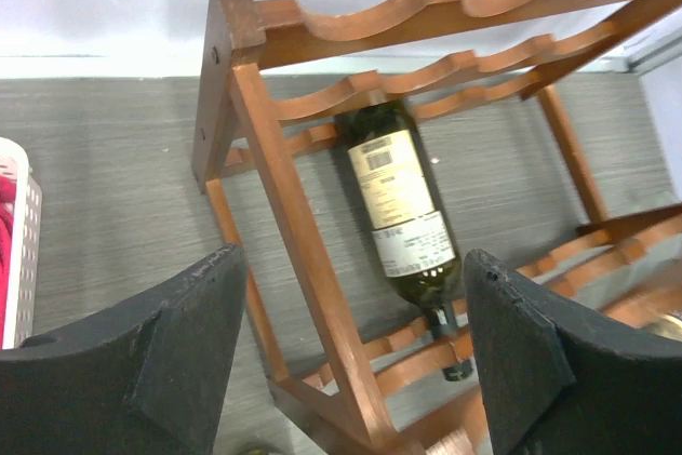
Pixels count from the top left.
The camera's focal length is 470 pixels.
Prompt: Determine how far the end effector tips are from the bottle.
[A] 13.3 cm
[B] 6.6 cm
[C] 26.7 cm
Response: C

